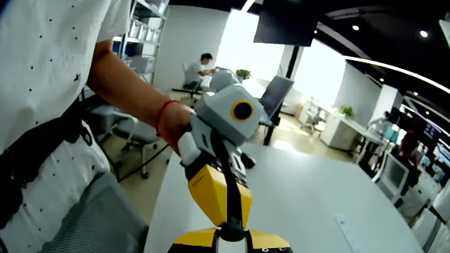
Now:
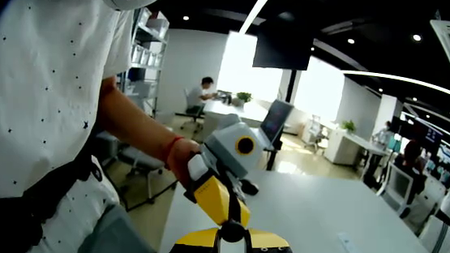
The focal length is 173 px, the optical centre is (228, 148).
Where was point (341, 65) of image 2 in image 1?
[344, 50]
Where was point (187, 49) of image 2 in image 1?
[187, 25]
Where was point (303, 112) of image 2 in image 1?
[302, 93]
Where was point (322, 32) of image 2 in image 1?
[326, 16]
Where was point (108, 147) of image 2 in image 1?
[103, 121]
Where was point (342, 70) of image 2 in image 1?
[344, 55]
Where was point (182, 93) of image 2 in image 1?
[180, 68]
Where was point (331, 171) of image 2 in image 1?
[326, 154]
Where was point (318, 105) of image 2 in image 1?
[317, 88]
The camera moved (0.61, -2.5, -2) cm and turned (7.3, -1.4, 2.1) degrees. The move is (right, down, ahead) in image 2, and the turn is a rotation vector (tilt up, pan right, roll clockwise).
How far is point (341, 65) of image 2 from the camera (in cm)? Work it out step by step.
Same point in image 1: (344, 50)
Lens distortion: too large to triangulate
Depth ≈ 397.0 cm
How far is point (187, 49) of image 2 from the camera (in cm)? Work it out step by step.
Same point in image 1: (187, 25)
Lens distortion: too large to triangulate
Depth ≈ 361.4 cm
